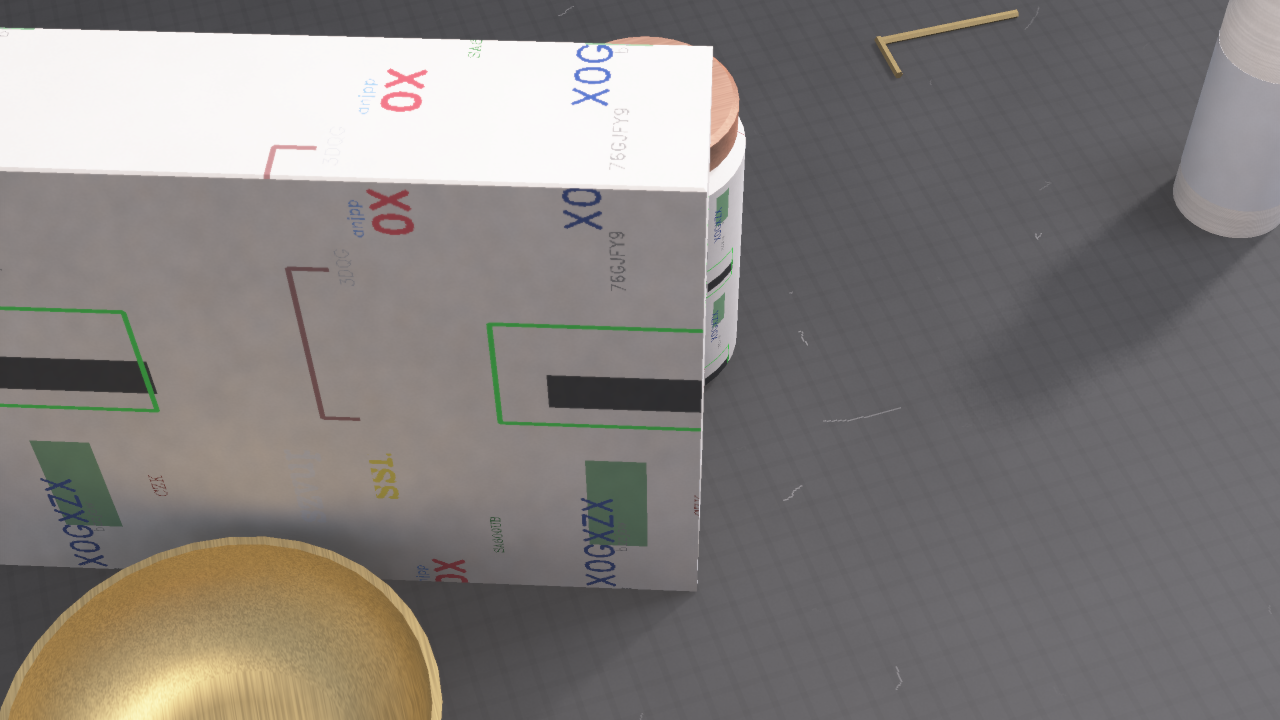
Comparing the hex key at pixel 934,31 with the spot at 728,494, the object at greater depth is the hex key at pixel 934,31.
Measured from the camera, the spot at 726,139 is 59 centimetres away.
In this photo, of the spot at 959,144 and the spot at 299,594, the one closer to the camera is the spot at 299,594.
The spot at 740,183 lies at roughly 61 centimetres from the camera.
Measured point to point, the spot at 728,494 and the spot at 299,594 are 15 centimetres apart.
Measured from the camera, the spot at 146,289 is 51 centimetres away.
